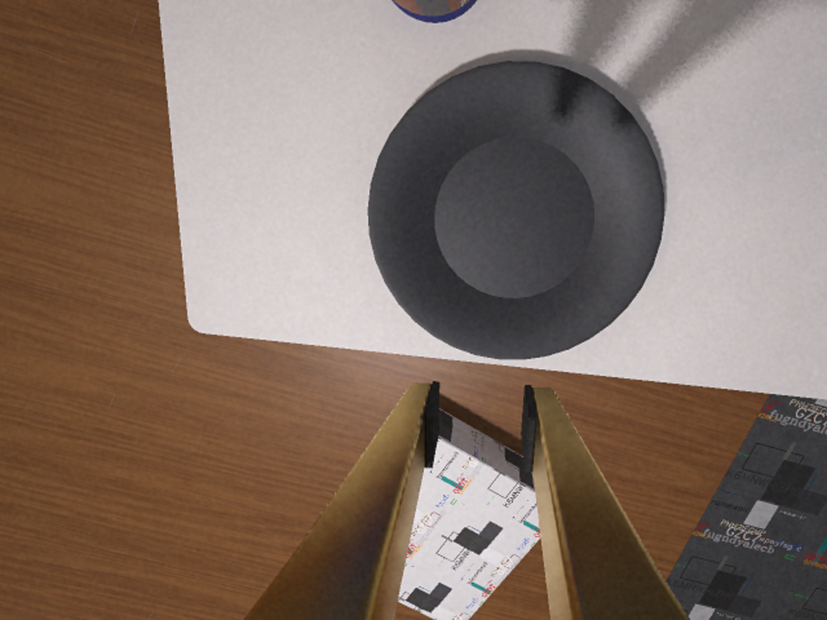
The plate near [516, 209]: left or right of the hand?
right
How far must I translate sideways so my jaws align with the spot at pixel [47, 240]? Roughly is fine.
left 29 centimetres
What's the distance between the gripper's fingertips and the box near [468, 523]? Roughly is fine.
25 centimetres
